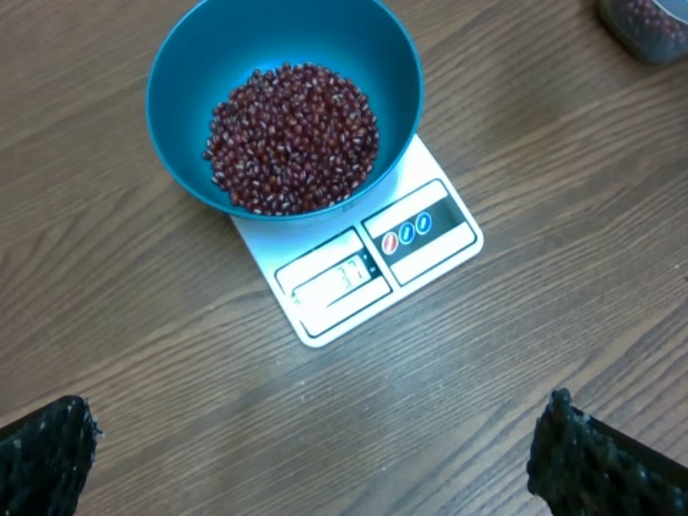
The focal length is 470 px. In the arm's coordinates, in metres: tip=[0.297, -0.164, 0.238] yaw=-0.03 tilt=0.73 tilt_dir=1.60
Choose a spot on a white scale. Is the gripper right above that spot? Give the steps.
White scale: pixel (344, 263)
Going straight down, the gripper lands at: (335, 400)
Gap right in the picture ≈ 0.006 m
Gap up in the picture ≈ 0.095 m
Picture right, in the arm's axes = (cos(yaw), sin(yaw)) = (cos(-0.03), sin(-0.03)) = (1.000, -0.030)
Picture up, in the arm's axes = (-sin(yaw), cos(yaw)) = (0.030, 1.000)
Move = gap right × picture right + gap up × picture up = 0.006 × (1.000, -0.030) + 0.095 × (0.030, 1.000) = (0.009, 0.095) m
Target = tip + move = (0.297, -0.164) + (0.009, 0.095) = (0.306, -0.069) m
Distance to move = √(0.009² + 0.095²) = 0.095 m
Lined up (within 0.02 m)? 0.095 ≥ 0.02, so no
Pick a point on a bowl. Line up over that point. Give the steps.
Bowl: pixel (234, 36)
Going straight down, the gripper lands at: (335, 400)
Gap right in the picture ≈ -0.070 m
Gap up in the picture ≈ 0.244 m
Picture right, in the arm's axes = (cos(yaw), sin(yaw)) = (cos(-0.03), sin(-0.03)) = (1.000, -0.030)
Picture up, in the arm's axes = (-sin(yaw), cos(yaw)) = (0.030, 1.000)
Move = gap right × picture right + gap up × picture up = -0.070 × (1.000, -0.030) + 0.244 × (0.030, 1.000) = (-0.063, 0.246) m
Target = tip + move = (0.297, -0.164) + (-0.063, 0.246) = (0.234, 0.082) m
Distance to move = √((-0.063)² + 0.246²) = 0.254 m
Lined up before the move (within 0.02 m)? 0.254 ≥ 0.02, so no
